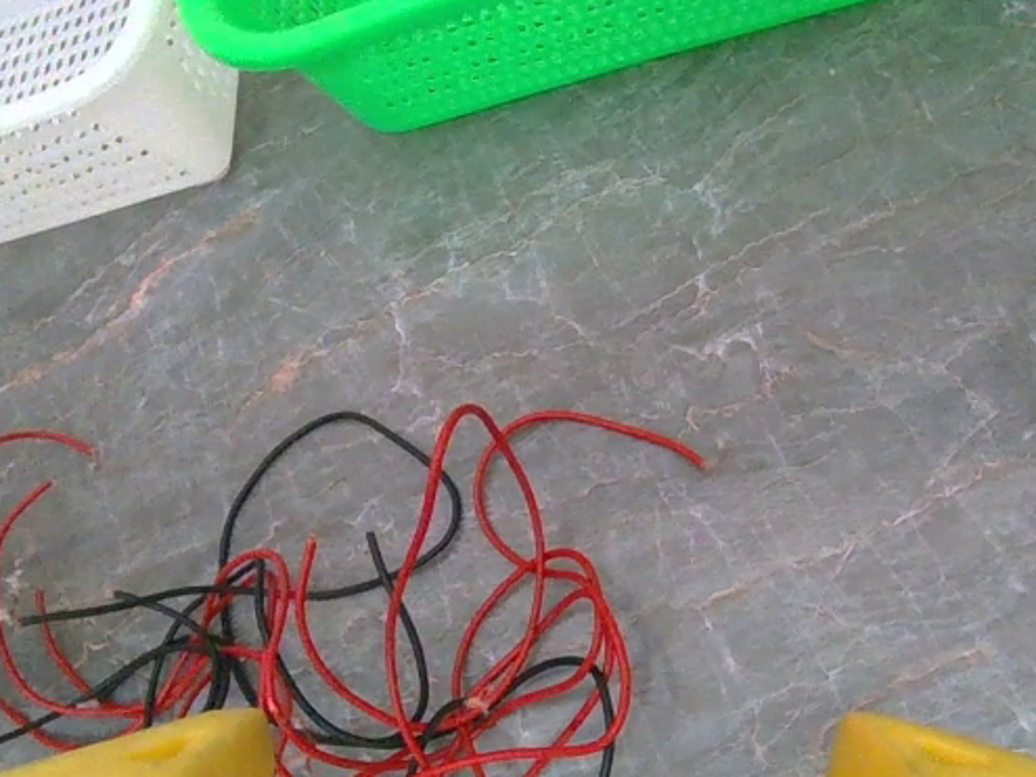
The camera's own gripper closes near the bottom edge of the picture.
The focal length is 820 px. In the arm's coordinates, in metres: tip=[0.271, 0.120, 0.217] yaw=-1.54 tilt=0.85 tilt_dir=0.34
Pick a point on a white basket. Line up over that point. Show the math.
White basket: pixel (47, 95)
Where the gripper would land: (753, 742)
Error right in the image ≈ -0.247 m
Error up in the image ≈ 0.247 m
Image right, in the arm's axes = (cos(yaw), sin(yaw)) = (cos(-1.54), sin(-1.54)) = (0.031, -1.000)
Image up, in the arm's axes = (-sin(yaw), cos(yaw)) = (1.000, 0.031)
Move = error right * image right + error up * image up = -0.247 * (0.031, -1.000) + 0.247 * (1.000, 0.031) = (0.239, 0.255) m
New position = tip + move = (0.271, 0.120) + (0.239, 0.255) = (0.510, 0.375) m
Distance to move = sqrt(0.239^2 + 0.255^2) = 0.349 m
Lined up before moving (within 0.02 m)? 0.349 >= 0.02, so no
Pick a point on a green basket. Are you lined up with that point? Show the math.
Green basket: pixel (423, 36)
Where the gripper would land: (753, 742)
Error right in the image ≈ -0.097 m
Error up in the image ≈ 0.263 m
Image right, in the arm's axes = (cos(yaw), sin(yaw)) = (cos(-1.54), sin(-1.54)) = (0.031, -1.000)
Image up, in the arm's axes = (-sin(yaw), cos(yaw)) = (1.000, 0.031)
Move = error right * image right + error up * image up = -0.097 * (0.031, -1.000) + 0.263 * (1.000, 0.031) = (0.260, 0.105) m
New position = tip + move = (0.271, 0.120) + (0.260, 0.105) = (0.531, 0.225) m
Distance to move = sqrt(0.260^2 + 0.105^2) = 0.280 m
Lined up (within 0.02 m)? 0.280 >= 0.02, so no
